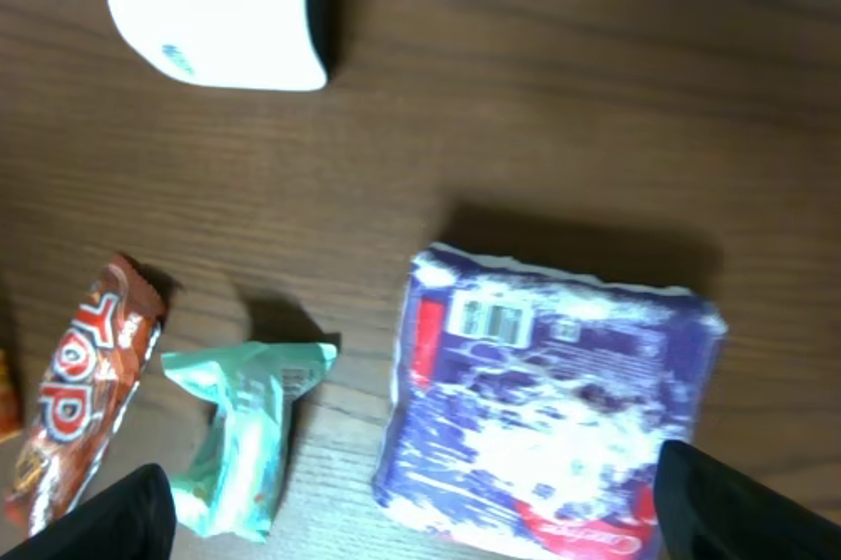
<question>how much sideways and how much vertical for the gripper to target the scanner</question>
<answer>Shift it 7.6 cm left and 7.6 cm up.</answer>
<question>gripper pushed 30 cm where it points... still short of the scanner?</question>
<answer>no</answer>
